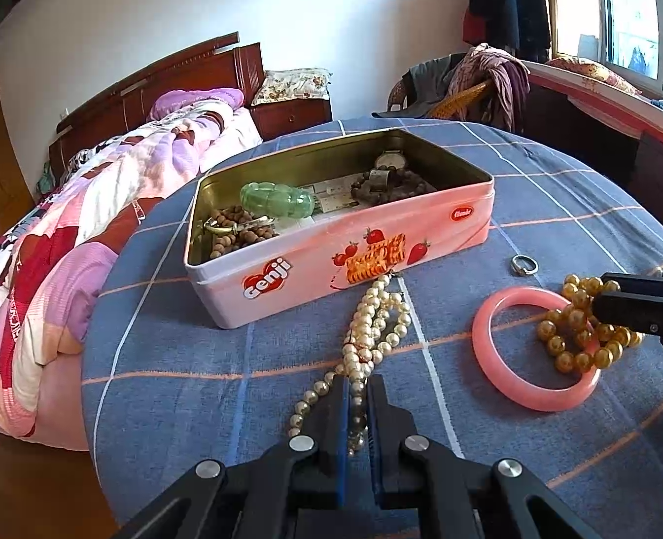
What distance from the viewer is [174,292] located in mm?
195

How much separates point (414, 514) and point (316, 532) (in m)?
0.035

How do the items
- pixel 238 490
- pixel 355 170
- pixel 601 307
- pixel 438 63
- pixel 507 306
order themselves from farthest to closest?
pixel 438 63, pixel 355 170, pixel 507 306, pixel 601 307, pixel 238 490

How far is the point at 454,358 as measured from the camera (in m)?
0.133

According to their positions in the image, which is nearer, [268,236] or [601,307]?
[601,307]

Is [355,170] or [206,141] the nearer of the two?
[355,170]

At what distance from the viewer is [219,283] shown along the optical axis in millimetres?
149

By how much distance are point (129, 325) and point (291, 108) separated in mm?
1983

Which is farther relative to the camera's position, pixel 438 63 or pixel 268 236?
pixel 438 63

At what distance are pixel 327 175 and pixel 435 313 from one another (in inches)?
7.49

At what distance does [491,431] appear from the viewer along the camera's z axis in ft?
0.328

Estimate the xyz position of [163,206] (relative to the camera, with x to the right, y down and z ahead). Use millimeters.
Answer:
(-195, -77, 310)

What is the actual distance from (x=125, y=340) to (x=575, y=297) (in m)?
0.267

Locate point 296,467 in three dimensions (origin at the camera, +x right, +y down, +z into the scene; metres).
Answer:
(-0.010, 0.050, 0.065)

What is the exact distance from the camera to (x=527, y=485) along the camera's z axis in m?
0.047

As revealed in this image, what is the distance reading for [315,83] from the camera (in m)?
1.739

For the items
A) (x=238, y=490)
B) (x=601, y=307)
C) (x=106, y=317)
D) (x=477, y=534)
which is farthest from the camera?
(x=106, y=317)

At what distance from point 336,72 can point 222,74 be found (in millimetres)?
849

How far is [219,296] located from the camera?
0.153m

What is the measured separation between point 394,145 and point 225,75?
6.709ft

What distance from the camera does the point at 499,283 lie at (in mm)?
165

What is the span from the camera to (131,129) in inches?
68.78

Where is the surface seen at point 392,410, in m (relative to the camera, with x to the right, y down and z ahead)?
(0.019, 0.045, 0.089)
